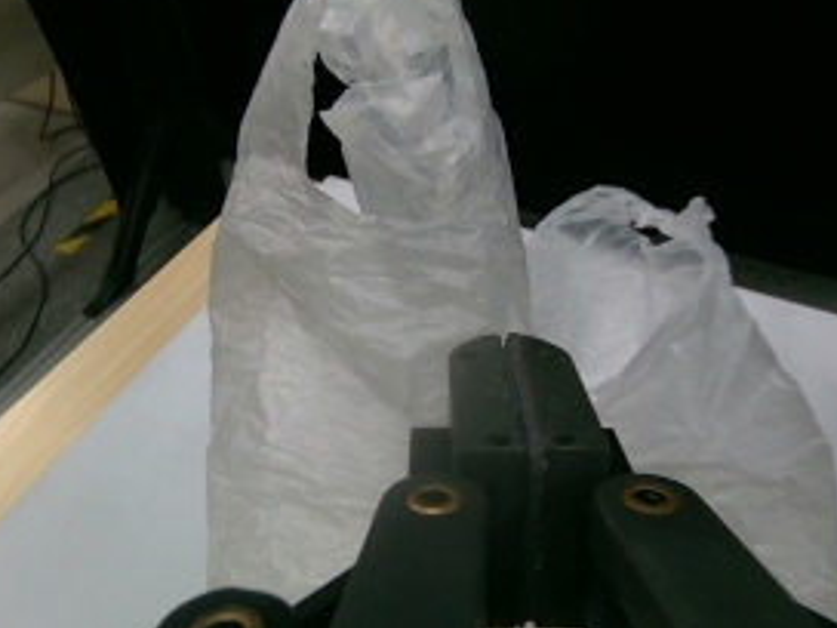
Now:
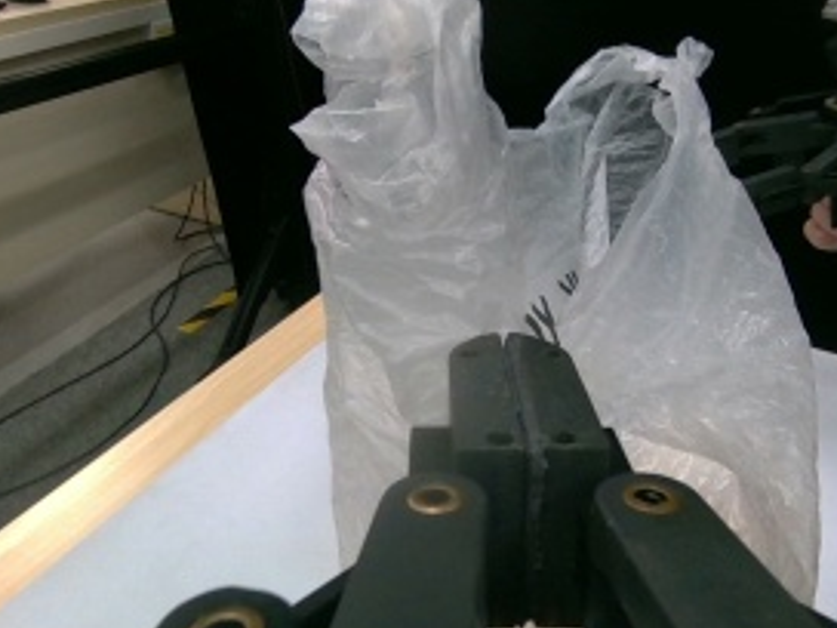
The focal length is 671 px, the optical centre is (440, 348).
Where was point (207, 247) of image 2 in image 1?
[81, 147]
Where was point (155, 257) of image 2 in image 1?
[19, 160]
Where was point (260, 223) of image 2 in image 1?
[133, 121]
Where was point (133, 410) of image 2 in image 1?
[12, 351]
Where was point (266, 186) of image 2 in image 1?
[134, 76]
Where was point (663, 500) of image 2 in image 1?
on the gripper
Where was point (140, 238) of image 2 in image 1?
out of view
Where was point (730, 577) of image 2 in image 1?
on the gripper
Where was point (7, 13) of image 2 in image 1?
out of view
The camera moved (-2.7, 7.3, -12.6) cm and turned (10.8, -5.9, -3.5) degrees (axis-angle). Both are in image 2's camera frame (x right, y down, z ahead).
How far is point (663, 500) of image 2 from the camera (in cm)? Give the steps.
In image 1: it moves with the camera, so can't triangulate
Estimated depth ≈ 7.3 cm
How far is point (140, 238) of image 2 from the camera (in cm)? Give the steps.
In image 1: out of view, so can't triangulate
Estimated depth ≈ 208.4 cm
